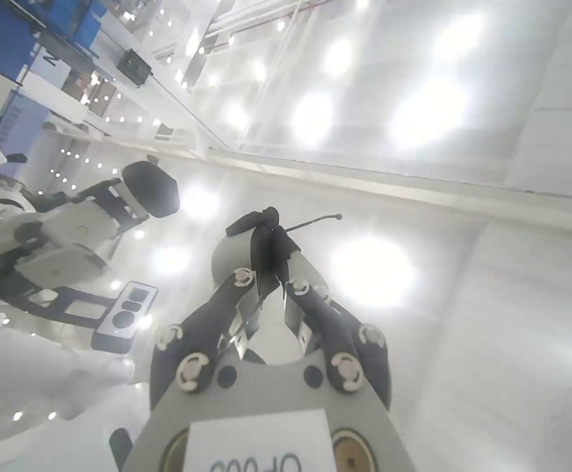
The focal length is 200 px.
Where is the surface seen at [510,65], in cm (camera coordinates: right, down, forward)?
(363.1, -261.0, 307.6)

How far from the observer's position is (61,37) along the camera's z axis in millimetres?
3685

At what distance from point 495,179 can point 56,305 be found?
15.412ft

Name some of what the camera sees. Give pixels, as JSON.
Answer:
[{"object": "zip tie", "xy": [315, 221]}]

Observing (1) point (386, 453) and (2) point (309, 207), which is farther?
(2) point (309, 207)

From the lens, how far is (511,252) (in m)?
3.334

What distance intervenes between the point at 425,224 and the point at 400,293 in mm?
1367

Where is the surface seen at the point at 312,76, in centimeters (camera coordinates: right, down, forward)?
(80.6, -343.6, 434.0)

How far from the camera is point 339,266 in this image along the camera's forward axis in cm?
417.5

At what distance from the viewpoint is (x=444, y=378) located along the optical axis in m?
3.320

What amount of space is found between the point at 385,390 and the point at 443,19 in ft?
19.128

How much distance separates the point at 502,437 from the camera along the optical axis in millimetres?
2961

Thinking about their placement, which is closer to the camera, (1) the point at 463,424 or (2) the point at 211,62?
(1) the point at 463,424

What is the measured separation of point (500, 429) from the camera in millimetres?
2986

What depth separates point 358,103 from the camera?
389.7cm

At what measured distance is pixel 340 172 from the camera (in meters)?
3.881

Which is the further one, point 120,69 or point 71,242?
point 120,69

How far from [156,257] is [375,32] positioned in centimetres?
691.4
